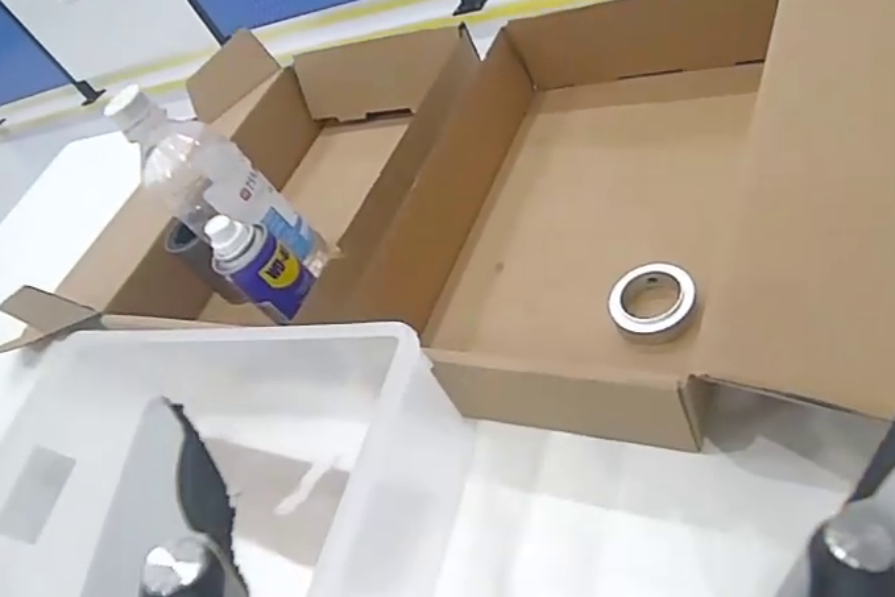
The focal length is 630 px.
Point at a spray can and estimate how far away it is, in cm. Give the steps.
Position in the image: (248, 255)
Opposite edges: (207, 223), (302, 299)
Size in the image = sqrt((302 - 207)**2 + (299 - 223)**2) = 122 px
Physical size ~ 7.6 cm
Distance from the camera = focal length * physical size / size in the image = 630 * 7.6 / 122 = 39.2 cm
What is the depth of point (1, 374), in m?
0.652
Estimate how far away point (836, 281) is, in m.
0.277
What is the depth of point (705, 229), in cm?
39.2
